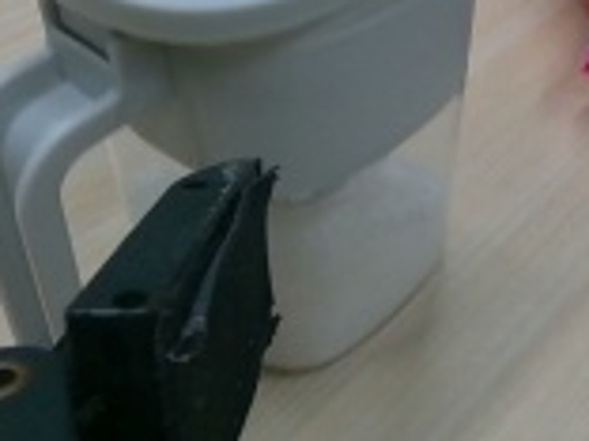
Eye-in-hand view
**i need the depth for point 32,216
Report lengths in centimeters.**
15.0 cm.

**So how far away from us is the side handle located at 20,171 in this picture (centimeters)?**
15.1 cm.

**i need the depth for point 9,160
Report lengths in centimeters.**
15.5 cm.

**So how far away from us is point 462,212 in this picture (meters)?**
0.253 m.

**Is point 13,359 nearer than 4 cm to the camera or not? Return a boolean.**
False

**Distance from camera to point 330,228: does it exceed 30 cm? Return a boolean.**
False

